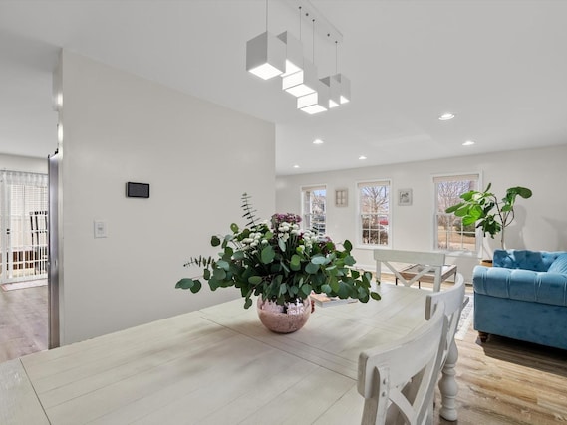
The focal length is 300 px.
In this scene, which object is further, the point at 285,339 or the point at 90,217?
the point at 90,217

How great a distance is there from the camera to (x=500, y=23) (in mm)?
1698

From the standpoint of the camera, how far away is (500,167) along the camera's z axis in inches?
205

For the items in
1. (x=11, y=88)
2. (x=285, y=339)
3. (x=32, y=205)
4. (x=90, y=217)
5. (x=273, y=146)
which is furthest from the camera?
(x=32, y=205)

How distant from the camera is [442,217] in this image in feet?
19.2

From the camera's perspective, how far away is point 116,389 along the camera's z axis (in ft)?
2.70

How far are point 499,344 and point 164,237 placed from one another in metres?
3.25

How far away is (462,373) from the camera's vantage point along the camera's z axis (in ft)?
7.75

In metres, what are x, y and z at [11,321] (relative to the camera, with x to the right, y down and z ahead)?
(-3.24, 1.30, 3.53)

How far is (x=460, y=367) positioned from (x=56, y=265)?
3.16 metres

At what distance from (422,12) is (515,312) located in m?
2.67

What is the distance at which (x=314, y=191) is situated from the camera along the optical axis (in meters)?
7.80

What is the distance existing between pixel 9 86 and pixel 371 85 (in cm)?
295

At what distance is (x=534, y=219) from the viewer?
4911 mm

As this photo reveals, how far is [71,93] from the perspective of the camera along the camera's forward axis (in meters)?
1.92

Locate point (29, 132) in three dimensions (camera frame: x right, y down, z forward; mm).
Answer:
(-3292, -1032, 3846)

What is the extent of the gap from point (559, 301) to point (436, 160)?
3.79 m

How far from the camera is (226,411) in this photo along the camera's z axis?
0.73 m

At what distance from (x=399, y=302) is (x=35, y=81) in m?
3.07

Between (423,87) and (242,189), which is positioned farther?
(242,189)

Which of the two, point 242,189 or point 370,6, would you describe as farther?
point 242,189

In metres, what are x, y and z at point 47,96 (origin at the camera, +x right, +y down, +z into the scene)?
(-2.09, -1.03, 2.63)

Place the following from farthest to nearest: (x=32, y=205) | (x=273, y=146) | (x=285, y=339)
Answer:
1. (x=32, y=205)
2. (x=273, y=146)
3. (x=285, y=339)
